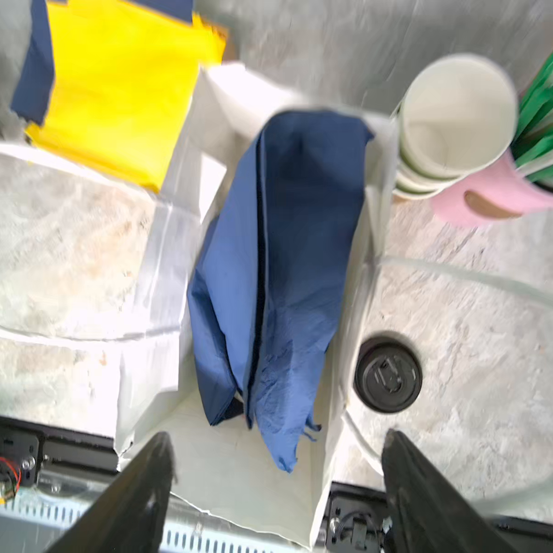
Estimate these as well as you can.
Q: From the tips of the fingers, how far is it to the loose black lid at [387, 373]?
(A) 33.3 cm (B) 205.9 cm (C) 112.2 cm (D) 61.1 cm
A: A
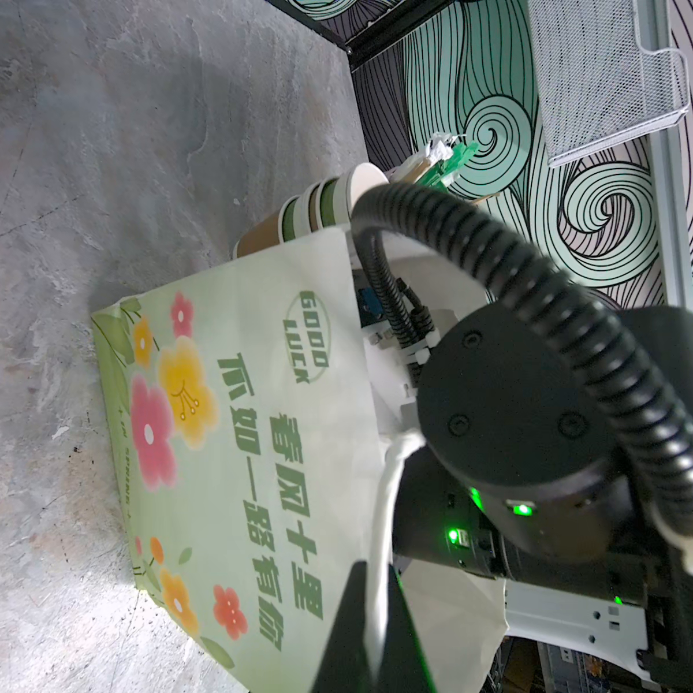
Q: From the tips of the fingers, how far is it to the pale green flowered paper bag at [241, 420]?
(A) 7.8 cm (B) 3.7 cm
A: A
